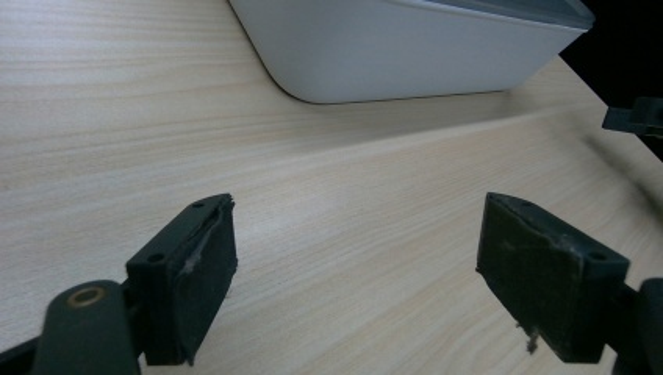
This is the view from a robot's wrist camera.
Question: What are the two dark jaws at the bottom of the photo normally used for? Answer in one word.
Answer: Gripping

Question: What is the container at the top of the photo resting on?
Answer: It is resting on a pale surface with a wood-grain pattern.

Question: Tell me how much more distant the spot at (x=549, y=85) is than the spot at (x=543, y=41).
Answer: Depth difference is 6.7 inches.

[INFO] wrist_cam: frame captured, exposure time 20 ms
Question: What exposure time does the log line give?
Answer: 20 ms

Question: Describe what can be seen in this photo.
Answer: Two dark gripper jaws reach in from the bottom corners over a pale wood-grain surface, with open space between them. A light grey or white container with rounded corners sits at the top, partly out of view. The area at the upper right is very dark.

